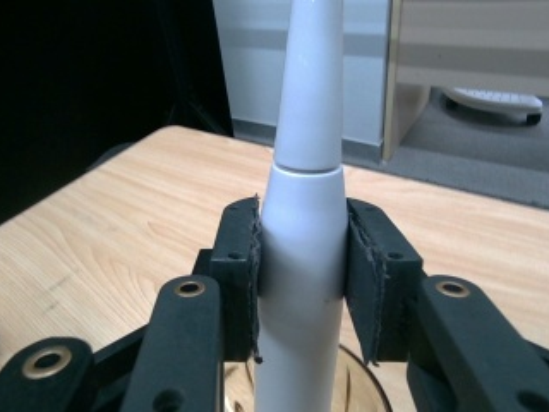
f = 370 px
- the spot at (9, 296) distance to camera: 33 cm
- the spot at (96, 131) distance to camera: 126 cm
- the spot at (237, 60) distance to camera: 154 cm
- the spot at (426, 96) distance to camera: 174 cm
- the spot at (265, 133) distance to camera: 167 cm
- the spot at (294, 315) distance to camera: 9 cm
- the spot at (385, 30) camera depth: 119 cm
